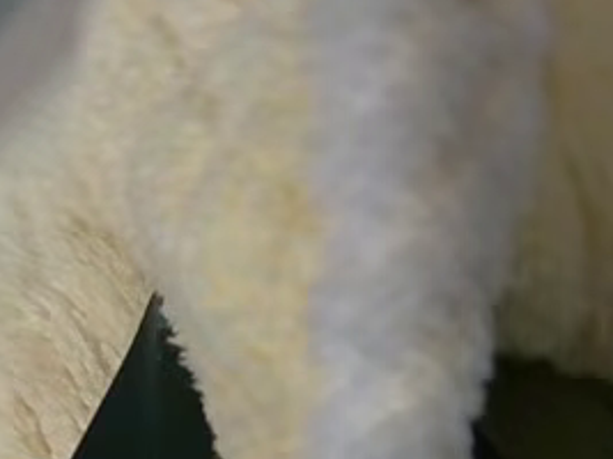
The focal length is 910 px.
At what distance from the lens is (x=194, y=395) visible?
0.065m

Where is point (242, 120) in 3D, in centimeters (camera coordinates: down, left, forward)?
(-0.8, 0.5, 6.4)

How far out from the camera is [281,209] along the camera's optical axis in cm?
6.1

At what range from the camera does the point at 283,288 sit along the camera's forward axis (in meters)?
0.060

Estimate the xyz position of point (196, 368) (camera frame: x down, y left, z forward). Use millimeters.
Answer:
(10, 8, 64)

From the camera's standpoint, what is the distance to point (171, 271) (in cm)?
6.6

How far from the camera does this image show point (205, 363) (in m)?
0.064

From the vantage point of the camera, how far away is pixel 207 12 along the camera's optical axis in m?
0.078

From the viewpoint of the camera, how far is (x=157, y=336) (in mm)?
67

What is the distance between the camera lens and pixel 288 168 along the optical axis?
0.200ft

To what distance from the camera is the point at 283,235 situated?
0.199 feet

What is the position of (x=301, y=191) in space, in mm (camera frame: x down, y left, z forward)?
(-2, 0, 60)
